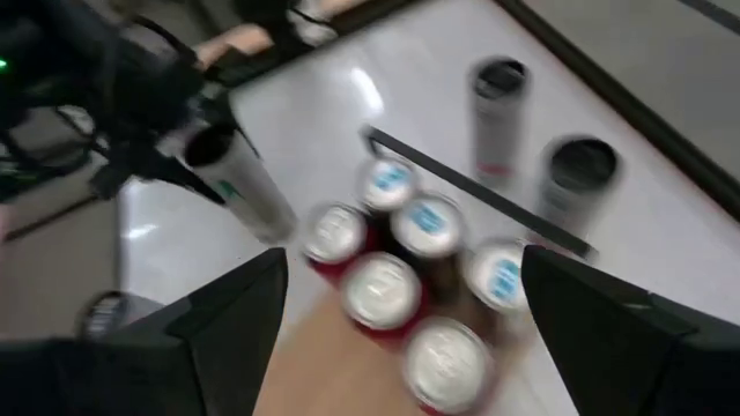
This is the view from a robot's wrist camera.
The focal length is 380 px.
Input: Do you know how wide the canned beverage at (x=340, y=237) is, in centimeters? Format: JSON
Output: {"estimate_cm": 5.8}
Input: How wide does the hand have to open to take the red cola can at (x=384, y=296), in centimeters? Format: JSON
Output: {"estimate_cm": 6.3}
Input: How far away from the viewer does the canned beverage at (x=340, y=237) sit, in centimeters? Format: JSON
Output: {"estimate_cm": 30.4}
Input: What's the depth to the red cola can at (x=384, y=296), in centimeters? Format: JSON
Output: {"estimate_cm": 27.0}
